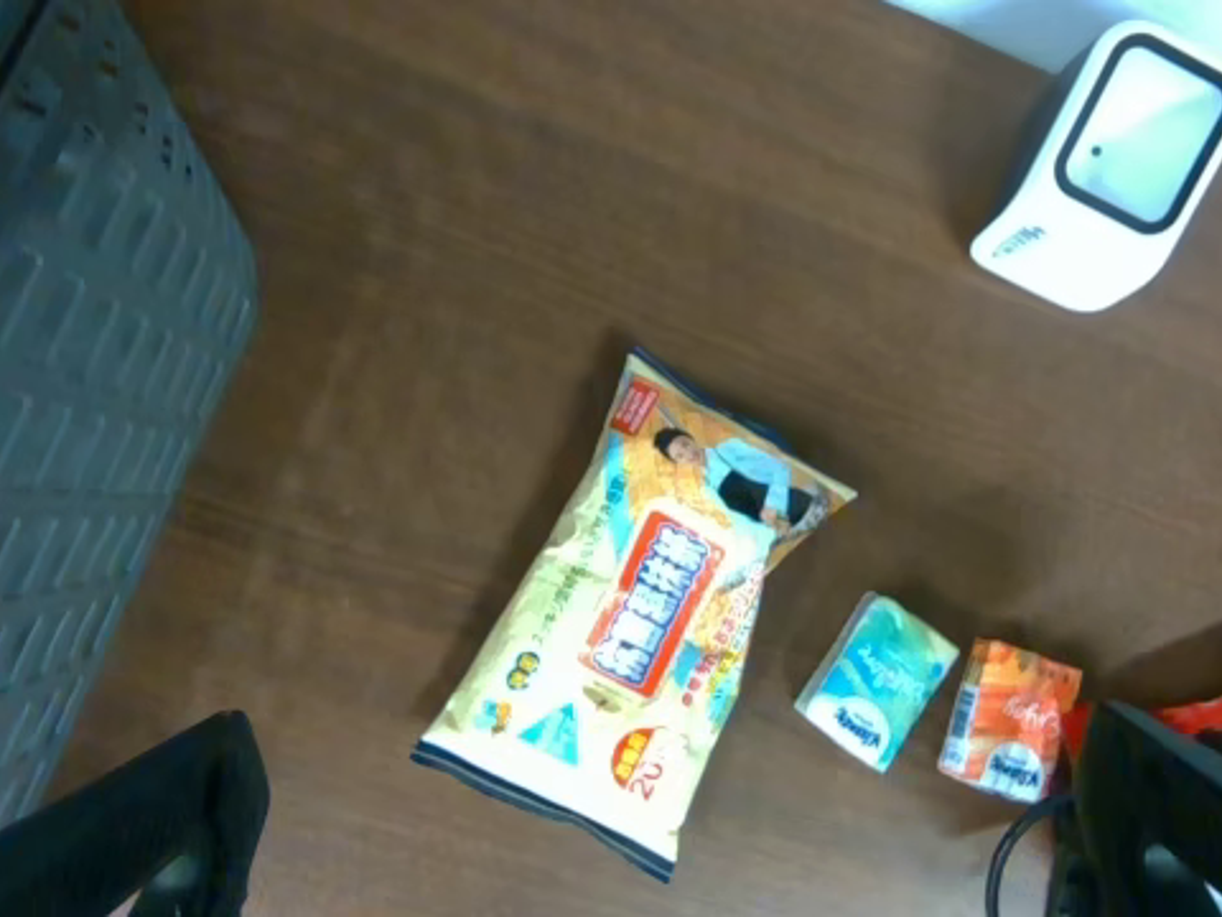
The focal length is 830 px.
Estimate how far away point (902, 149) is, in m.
0.489
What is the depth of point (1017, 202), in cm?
43.7
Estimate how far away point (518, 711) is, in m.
0.392
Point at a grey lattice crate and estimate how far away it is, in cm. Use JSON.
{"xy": [59, 296], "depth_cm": 23.1}
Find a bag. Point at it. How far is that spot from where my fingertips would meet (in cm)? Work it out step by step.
Where the fingertips would meet: at (668, 753), depth ~ 9.5 cm
Bag: at (581, 722), depth ~ 39.5 cm
Forward = object depth - fingertip depth = 39.5 - 9.5 = 30.0 cm
Right of the fingertips ~ -4.5 cm
Down from the fingertips ~ 9.1 cm
Straight-line distance = sqrt(forward**2 + right**2 + down**2) = sqrt(30.0**2 + (-4.5)**2 + 9.1**2) = 31.7 cm
